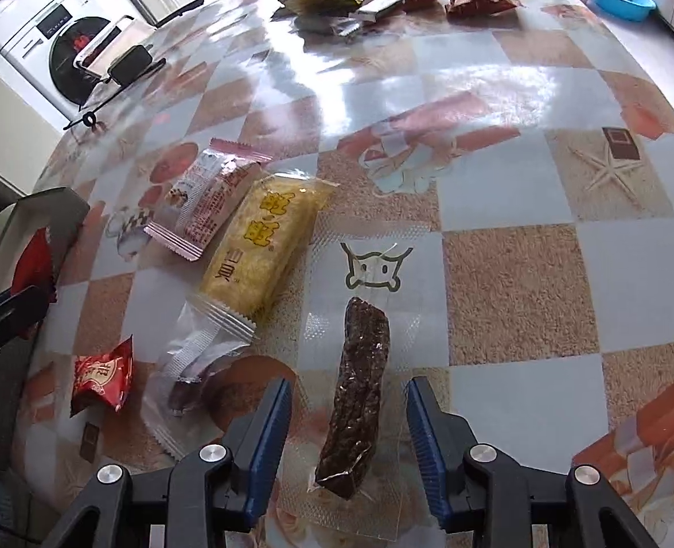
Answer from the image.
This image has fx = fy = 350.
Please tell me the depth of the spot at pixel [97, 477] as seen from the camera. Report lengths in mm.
60 mm

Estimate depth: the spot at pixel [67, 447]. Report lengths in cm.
17.5 cm

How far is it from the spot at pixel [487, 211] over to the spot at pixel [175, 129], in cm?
27.1 cm

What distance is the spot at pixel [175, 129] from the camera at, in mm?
280 mm

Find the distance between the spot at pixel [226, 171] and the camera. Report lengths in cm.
19.7 cm

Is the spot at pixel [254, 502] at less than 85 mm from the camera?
yes

